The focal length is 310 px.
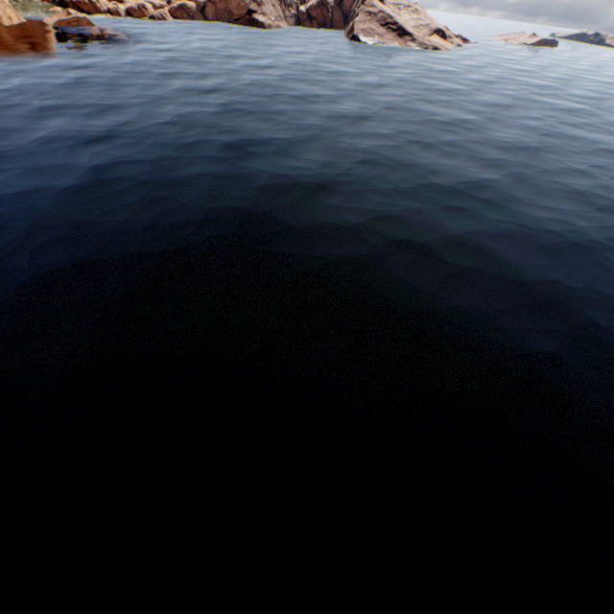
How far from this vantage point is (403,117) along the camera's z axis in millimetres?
38969

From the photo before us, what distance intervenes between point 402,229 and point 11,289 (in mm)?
21342

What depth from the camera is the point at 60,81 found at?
37594mm

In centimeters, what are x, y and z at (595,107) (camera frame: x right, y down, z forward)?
(4968, -3431, 5291)

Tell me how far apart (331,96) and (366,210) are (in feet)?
103

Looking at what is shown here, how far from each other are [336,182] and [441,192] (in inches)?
340

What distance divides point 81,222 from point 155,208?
4.18 metres

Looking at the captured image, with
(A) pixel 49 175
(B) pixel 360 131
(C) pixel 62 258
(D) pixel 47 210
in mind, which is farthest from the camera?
(B) pixel 360 131

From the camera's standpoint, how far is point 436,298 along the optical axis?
16031mm

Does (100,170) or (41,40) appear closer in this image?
(100,170)

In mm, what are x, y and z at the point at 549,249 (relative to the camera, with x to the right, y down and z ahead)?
(15954, -3759, 20219)

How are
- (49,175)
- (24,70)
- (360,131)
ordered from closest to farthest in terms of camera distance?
1. (49,175)
2. (360,131)
3. (24,70)

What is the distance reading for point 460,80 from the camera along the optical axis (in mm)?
60812

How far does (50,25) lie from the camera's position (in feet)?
214

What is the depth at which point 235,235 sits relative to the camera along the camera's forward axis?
18.5 metres

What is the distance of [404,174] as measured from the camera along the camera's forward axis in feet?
87.8

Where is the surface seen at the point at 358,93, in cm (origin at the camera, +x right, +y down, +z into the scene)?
(768, -3194, 4594)

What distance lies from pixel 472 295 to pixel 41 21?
105207mm

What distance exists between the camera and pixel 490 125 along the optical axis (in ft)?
131

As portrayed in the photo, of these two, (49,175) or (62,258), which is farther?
(49,175)

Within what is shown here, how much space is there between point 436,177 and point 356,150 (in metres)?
8.15

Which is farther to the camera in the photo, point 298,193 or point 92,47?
point 92,47

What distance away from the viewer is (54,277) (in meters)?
14.8
